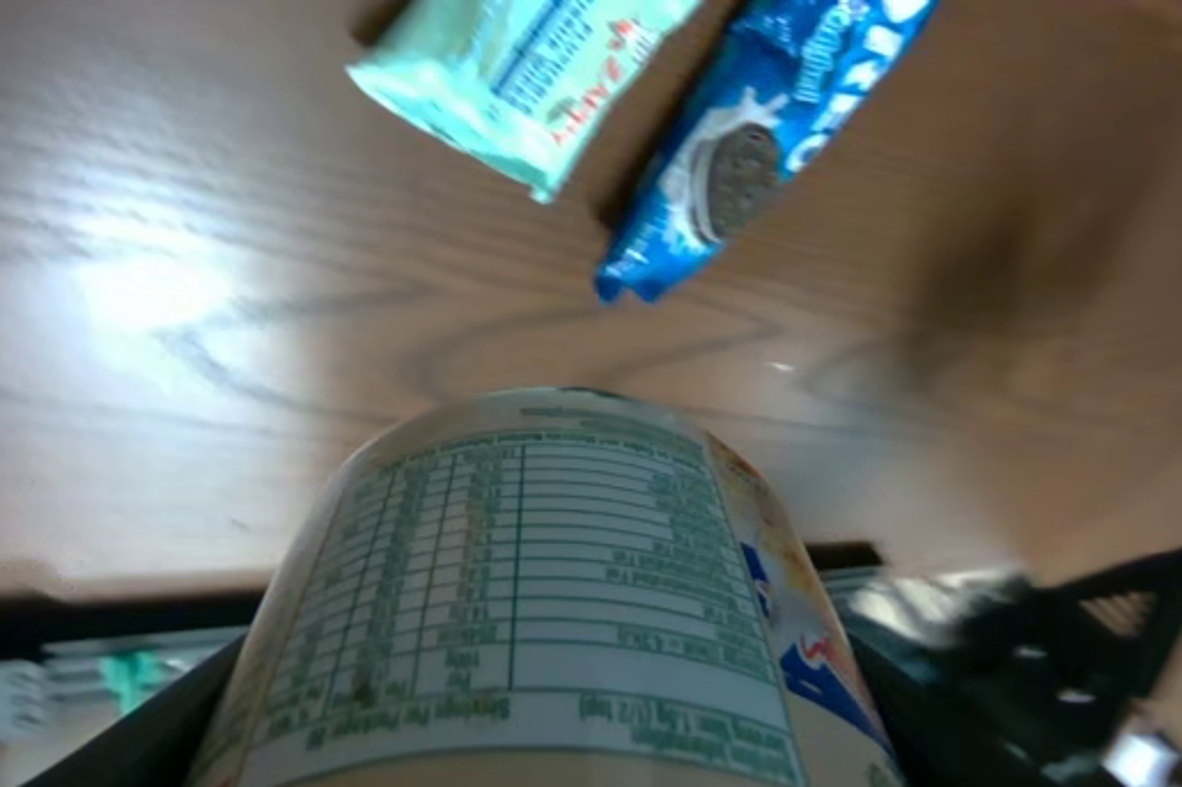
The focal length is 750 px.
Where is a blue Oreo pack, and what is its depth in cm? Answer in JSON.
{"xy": [809, 49], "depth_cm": 25.8}
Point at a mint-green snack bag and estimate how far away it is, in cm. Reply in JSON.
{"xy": [503, 72], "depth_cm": 23.0}
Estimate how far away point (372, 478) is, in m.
0.086
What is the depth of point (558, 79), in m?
0.236
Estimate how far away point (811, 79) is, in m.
0.263
